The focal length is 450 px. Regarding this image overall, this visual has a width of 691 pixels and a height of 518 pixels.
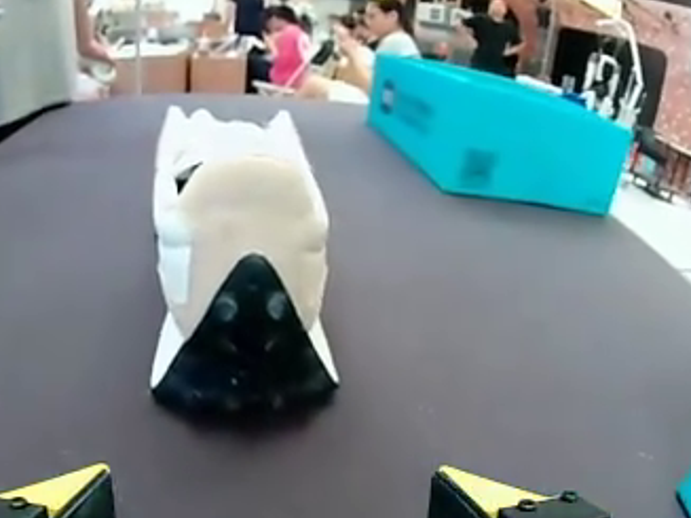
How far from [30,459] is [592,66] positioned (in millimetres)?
6172

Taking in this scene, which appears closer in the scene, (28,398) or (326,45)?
(28,398)

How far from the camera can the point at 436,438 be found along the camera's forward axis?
0.207m

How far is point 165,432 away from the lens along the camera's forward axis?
18.2cm

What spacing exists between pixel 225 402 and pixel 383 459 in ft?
0.257

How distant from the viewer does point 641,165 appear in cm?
453.2

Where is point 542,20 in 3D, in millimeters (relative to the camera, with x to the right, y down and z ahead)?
(3025, -3576, 5491)

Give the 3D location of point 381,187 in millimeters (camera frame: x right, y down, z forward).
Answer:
(42, -83, 509)

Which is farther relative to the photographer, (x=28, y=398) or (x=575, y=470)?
(x=575, y=470)

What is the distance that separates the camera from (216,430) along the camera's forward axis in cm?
19.0

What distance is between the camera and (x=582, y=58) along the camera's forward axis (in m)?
5.177

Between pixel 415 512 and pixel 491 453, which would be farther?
pixel 491 453

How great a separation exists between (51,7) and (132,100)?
0.292 m

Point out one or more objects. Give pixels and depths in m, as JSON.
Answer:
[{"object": "shoe", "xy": [244, 275], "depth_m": 0.164}]

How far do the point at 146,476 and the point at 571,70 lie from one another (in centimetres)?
687.8

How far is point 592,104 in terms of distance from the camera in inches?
187.90

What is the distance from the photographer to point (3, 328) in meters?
0.216

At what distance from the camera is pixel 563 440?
21.6 centimetres
